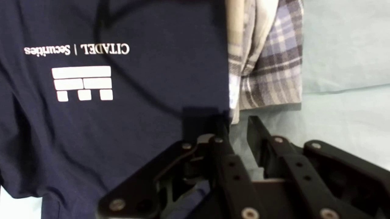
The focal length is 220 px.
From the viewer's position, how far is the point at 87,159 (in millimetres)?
197

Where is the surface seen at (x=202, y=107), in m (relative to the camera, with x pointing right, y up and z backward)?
(0.005, 0.002, -0.167)

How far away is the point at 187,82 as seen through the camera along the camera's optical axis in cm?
16.4

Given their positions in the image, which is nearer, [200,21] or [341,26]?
[200,21]

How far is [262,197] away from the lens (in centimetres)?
8.6

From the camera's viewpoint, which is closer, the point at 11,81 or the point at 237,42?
the point at 237,42

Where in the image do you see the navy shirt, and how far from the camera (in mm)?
(146, 76), 170 mm

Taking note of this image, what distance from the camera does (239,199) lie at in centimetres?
7.6

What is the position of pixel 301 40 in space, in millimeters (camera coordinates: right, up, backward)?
(78, 52, -165)

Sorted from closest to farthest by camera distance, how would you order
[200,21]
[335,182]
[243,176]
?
[243,176] < [335,182] < [200,21]

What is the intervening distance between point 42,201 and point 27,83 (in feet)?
0.50

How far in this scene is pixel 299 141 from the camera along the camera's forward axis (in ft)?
0.65

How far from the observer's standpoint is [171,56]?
163 millimetres

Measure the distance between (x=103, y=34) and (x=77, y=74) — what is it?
40 millimetres

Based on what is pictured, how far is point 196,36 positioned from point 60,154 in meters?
0.15

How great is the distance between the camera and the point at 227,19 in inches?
5.93

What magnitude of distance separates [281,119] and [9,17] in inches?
9.41

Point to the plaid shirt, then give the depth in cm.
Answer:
(271, 79), 17.7 cm

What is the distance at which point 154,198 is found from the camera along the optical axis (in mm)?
86
